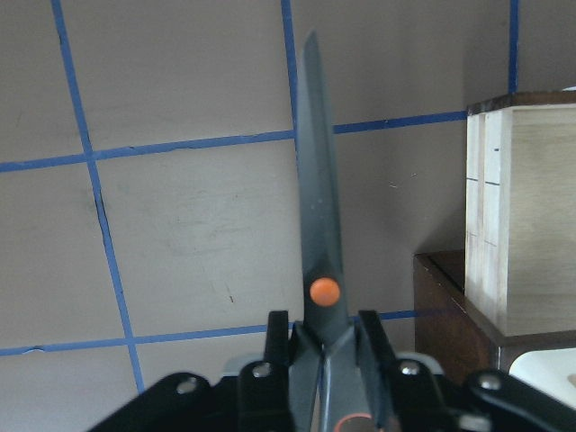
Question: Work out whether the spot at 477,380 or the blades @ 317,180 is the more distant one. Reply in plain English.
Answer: Farther: the blades @ 317,180

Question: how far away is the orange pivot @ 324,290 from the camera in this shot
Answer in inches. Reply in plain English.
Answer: Looks like 5.6 inches.

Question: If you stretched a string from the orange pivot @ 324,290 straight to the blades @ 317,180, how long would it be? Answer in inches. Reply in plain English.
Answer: They're about 1.5 inches apart.

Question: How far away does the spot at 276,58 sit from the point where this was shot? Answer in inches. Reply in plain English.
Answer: I'd say 17.9 inches.

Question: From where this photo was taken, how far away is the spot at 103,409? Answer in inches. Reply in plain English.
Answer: 22.0 inches from the camera.

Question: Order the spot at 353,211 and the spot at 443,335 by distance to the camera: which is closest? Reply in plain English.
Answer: The spot at 443,335, I think.

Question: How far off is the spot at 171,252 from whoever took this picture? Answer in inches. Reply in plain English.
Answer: The spot at 171,252 sits about 20.0 inches away.

